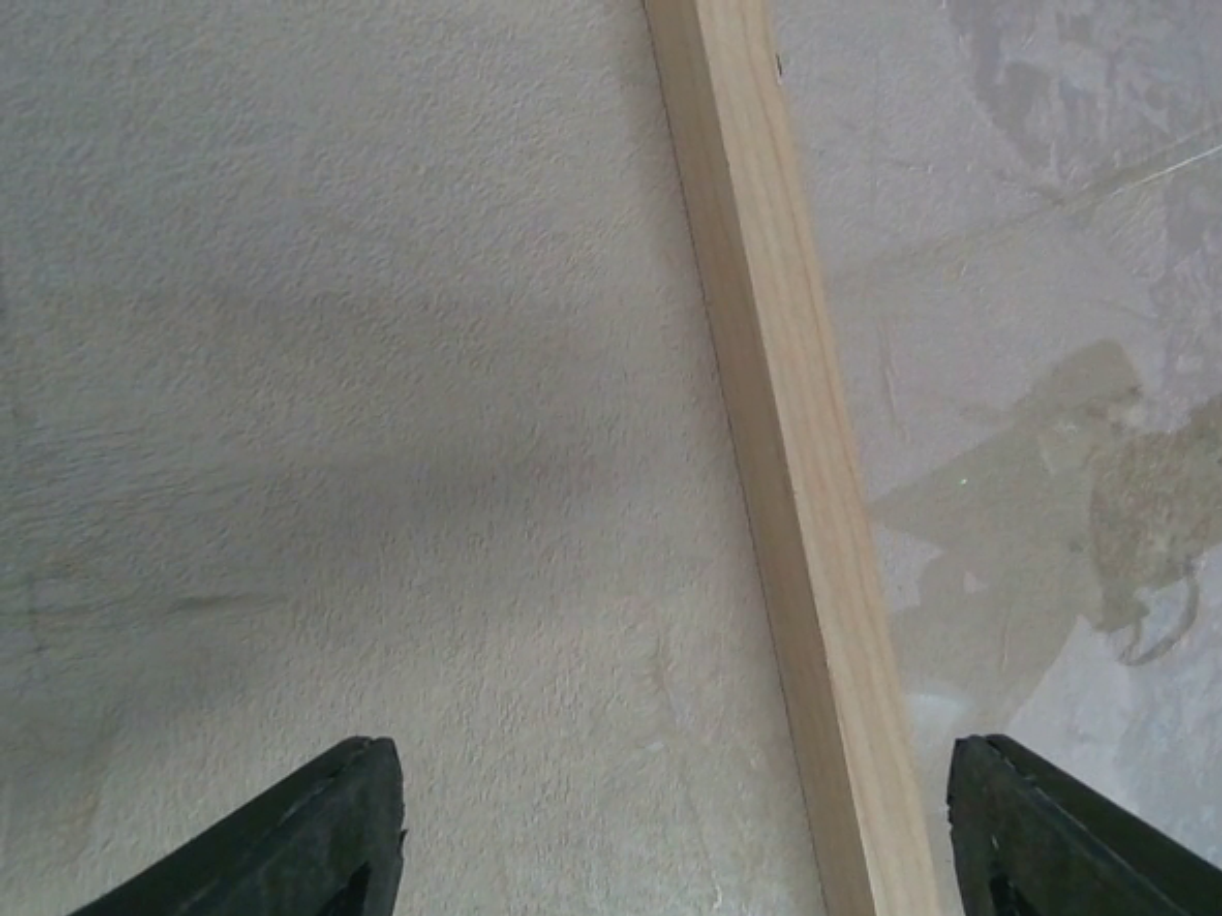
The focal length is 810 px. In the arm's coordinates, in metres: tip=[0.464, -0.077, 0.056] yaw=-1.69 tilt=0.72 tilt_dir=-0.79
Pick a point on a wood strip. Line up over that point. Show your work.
Wood strip: at (714, 50)
Going straight down, the gripper lands at: (556, 730)
Offset right in the picture ≈ 0.024 m
Offset up in the picture ≈ 0.117 m
Picture right, in the arm's axes = (cos(yaw), sin(yaw)) = (cos(-1.69), sin(-1.69)) = (-0.119, -0.993)
Picture up, in the arm's axes = (-sin(yaw), cos(yaw)) = (0.993, -0.119)
Move = offset right × picture right + offset up × picture up = 0.024 × (-0.119, -0.993) + 0.117 × (0.993, -0.119) = (0.113, -0.038) m
Target = tip + move = (0.464, -0.077) + (0.113, -0.038) = (0.577, -0.115) m
Length of the move = √(0.113² + (-0.038)²) = 0.119 m
Lined up before moving (within 0.02 m)? 0.119 ≥ 0.02, so no
